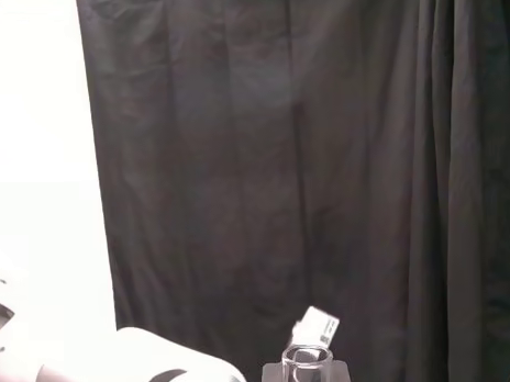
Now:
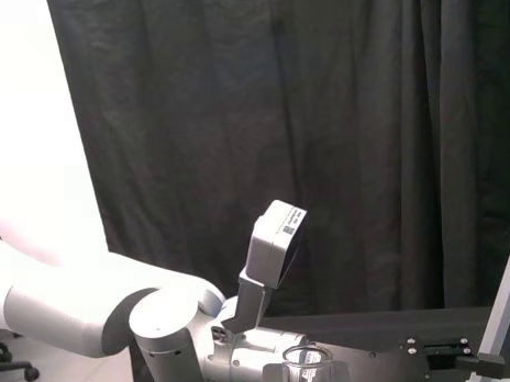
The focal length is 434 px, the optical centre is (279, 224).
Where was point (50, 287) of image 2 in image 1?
[82, 362]
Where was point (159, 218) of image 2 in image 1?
[169, 279]
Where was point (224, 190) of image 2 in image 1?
[235, 256]
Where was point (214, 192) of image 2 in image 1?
[225, 258]
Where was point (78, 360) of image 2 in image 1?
out of view
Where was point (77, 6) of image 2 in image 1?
[112, 77]
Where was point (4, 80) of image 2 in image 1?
[31, 133]
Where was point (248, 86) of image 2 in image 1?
[266, 160]
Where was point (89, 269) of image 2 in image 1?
[119, 346]
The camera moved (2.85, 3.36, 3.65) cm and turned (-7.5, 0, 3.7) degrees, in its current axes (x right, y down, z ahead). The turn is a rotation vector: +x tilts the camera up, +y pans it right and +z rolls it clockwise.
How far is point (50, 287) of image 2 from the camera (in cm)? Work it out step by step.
Match in image 1: (82, 362)
Lens distortion: small
Corrected for the turn = (82, 362) rotated by (7.5, 0, -3.7) degrees = (96, 313)
Parallax in x = 96 - 50 = 46 px
Pixels from centre = 96 - 279 = -183 px
Depth = (focal length * move right - pixels from centre * move ahead) / parallax = (434 * 2.85 - (-183) * 3.65) / 46 = (1236.9 - (-667.95)) / 46 = 1904.85 / 46 = 41.4 cm
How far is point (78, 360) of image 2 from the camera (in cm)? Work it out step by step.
Match in image 1: out of view, so can't triangulate
Depth by eye ~ 202.5 cm
